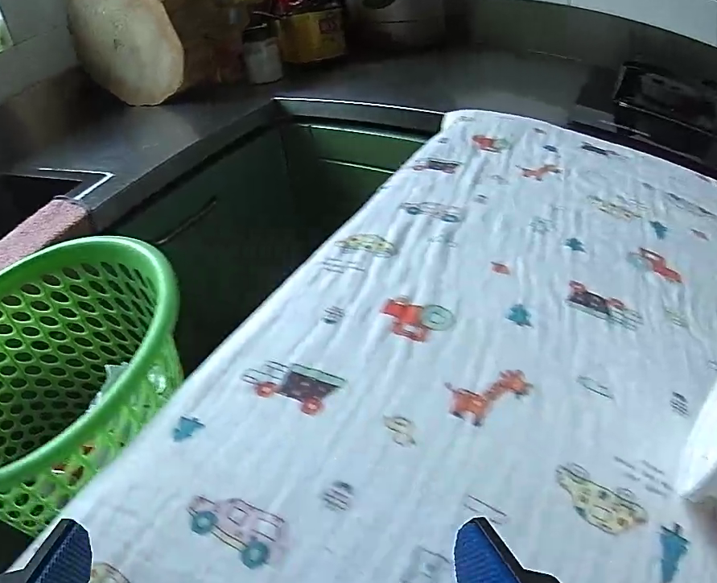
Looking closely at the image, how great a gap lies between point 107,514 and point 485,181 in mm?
405

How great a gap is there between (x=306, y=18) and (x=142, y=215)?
49.8cm

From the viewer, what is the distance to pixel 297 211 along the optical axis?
893 millimetres

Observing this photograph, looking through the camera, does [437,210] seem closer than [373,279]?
No

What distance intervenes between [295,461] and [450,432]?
80 mm

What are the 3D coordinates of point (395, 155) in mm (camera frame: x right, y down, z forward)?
(60, -206, 728)

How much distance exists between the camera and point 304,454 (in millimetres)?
239

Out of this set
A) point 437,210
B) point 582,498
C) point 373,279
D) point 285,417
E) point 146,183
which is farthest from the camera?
point 146,183

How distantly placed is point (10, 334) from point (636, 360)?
536mm

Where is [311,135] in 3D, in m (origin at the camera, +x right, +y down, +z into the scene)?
(-0.069, -0.256, 0.781)

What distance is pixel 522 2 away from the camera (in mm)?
914

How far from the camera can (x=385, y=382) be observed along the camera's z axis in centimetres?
27.2

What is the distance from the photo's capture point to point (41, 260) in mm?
407

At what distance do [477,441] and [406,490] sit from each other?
4.6cm

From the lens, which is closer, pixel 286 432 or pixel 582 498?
pixel 582 498

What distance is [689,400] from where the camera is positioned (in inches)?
9.60

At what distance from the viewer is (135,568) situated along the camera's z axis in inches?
7.47

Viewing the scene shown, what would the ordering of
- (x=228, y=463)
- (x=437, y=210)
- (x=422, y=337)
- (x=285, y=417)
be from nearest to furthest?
(x=228, y=463), (x=285, y=417), (x=422, y=337), (x=437, y=210)

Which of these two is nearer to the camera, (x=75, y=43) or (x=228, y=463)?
(x=228, y=463)

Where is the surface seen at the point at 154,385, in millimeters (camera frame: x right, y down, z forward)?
(-133, 59, 299)

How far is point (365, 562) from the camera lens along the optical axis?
0.192 metres

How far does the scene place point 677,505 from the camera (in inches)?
7.73

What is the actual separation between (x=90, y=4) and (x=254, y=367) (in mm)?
879
